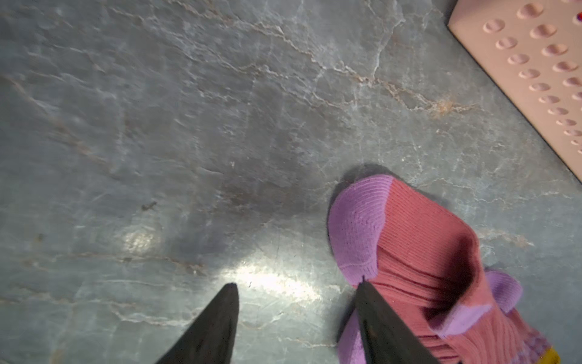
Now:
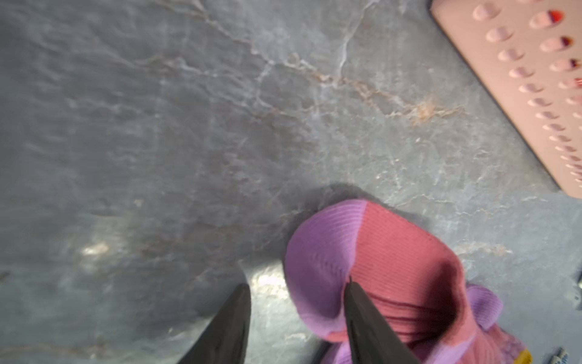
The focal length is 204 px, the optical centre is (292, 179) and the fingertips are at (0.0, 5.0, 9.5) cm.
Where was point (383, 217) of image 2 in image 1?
[406, 192]
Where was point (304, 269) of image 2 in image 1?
[342, 229]
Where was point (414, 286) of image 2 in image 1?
[434, 257]
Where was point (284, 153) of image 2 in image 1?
[330, 135]
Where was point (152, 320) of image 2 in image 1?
[233, 252]
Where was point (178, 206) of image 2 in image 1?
[256, 168]
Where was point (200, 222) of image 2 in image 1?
[270, 182]
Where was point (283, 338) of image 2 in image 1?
[322, 288]
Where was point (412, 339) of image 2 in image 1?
[432, 305]
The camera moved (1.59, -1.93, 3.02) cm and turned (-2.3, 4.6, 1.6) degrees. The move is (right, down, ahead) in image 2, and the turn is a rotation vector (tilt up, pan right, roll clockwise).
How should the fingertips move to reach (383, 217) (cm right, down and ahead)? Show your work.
Match in image 1: (406, 192)
Lens distortion: small
With the camera's turn undone = (406, 192) rotated by (2.3, -4.6, -1.6) degrees = (385, 181)
Disparity in y = 181 − 217 = -36 px
Pixels from centre = 181 − 179 = 2 px
Depth = (focal length × move down − pixels from centre × move ahead) / disparity = (204 × (-1.93) − 2 × 3.02) / (-36) = (-393.72 − 6.04) / (-36) = -399.76 / (-36) = 11.1 cm
Right of the camera ≈ 4.9 cm
Down from the camera ≈ 1.9 cm
Offset = (right, down, depth) − fingertips = (4.9, 1.9, 11.1) − (0.0, 5.0, 9.5) = (4.9, -3.1, 1.6) cm
Would closing now pinch that exact spot? no
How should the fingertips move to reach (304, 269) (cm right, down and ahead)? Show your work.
Match in image 1: (342, 229)
Lens distortion: small
With the camera's turn undone = (342, 229) rotated by (2.3, -4.6, -1.6) degrees = (326, 219)
Disparity in y = 219 − 269 = -50 px
Pixels from centre = 219 − 179 = 40 px
Depth = (focal length × move down − pixels from centre × move ahead) / disparity = (204 × (-1.93) − 40 × 3.02) / (-50) = (-393.72 − 120.8) / (-50) = -514.52 / (-50) = 10.3 cm
Right of the camera ≈ 0.6 cm
Down from the camera ≈ 4.2 cm
Offset = (right, down, depth) − fingertips = (0.6, 4.2, 10.3) − (0.0, 5.0, 9.5) = (0.6, -0.8, 0.8) cm
Would closing now pinch that exact spot? maybe
